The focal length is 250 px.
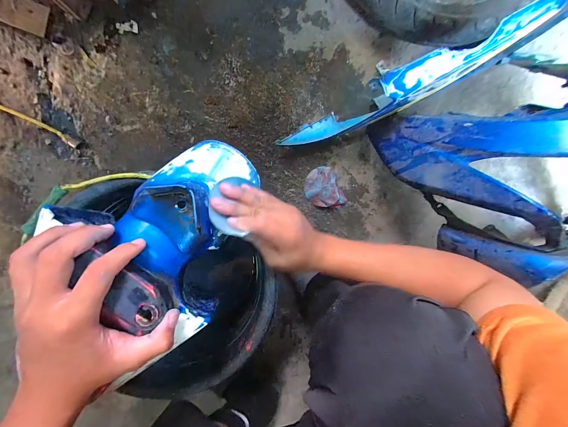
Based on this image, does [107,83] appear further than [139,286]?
Yes

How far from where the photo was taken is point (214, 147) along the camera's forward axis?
32.4 centimetres

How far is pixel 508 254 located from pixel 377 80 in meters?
0.36

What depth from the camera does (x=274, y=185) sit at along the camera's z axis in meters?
0.59

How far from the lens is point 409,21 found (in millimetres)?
512

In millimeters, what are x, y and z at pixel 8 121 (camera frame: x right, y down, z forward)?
(-606, -203, 543)

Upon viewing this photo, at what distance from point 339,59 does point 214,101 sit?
305 millimetres

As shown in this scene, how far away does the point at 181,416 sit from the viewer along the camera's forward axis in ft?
1.44

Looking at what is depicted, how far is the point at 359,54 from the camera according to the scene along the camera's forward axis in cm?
55.7

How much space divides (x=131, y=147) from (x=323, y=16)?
528 millimetres

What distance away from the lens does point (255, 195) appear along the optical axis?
0.989ft

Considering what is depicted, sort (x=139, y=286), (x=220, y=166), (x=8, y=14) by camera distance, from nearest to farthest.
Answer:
1. (x=139, y=286)
2. (x=220, y=166)
3. (x=8, y=14)

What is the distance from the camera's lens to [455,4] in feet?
1.67

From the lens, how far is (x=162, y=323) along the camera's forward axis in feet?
0.72

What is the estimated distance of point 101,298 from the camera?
200 millimetres

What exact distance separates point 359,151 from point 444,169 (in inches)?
8.14

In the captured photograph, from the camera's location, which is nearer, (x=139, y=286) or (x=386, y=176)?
(x=139, y=286)

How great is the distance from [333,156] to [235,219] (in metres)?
0.38

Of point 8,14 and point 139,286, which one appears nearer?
point 139,286

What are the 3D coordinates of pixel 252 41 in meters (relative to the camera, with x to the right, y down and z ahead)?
(-0.070, -0.385, 0.553)

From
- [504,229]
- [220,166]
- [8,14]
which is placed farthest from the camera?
[8,14]

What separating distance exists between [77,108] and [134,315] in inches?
22.74

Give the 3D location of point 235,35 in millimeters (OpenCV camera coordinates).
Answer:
(-109, -395, 548)
